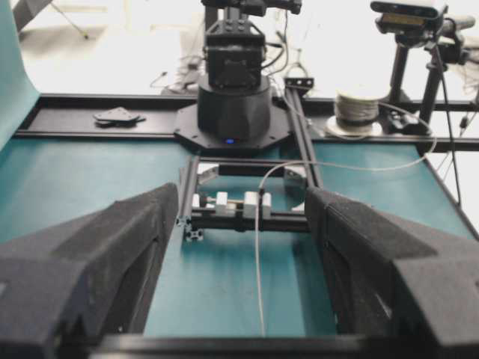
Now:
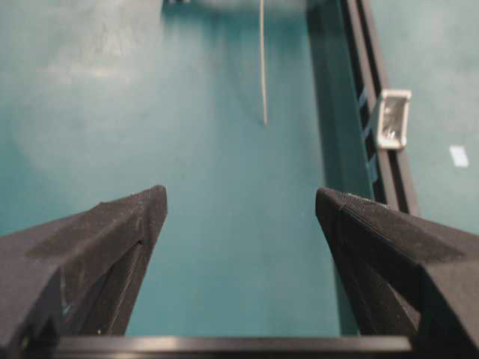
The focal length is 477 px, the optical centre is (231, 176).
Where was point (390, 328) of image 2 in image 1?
on the gripper
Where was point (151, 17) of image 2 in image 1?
[173, 256]
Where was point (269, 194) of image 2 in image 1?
out of view
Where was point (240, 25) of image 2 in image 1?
[241, 259]
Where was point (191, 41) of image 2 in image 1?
[204, 274]
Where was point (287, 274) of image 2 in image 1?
out of view
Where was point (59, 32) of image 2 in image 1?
hidden
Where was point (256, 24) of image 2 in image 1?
[254, 258]
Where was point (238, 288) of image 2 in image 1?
out of view
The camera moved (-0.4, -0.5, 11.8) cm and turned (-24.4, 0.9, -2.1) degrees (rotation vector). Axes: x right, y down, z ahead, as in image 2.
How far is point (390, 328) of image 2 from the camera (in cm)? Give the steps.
In image 1: it moves with the camera, so can't triangulate
Estimated depth ≈ 11.9 cm
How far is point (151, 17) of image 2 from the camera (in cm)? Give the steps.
In image 1: (173, 256)
Lens distortion: small
Corrected for the turn = (173, 256) rotated by (24.4, -0.9, 2.1) degrees = (165, 47)
Shift in y = 47 - 17 = 30 px
Pixels from centre = 47 - 176 = -129 px
Depth = (focal length * move down - pixels from centre * move ahead) / shift = (477 * (-0.5) - (-129) * 11.8) / 30 = (-238.5 - (-1522.2)) / 30 = 1283.7 / 30 = 42.8 cm
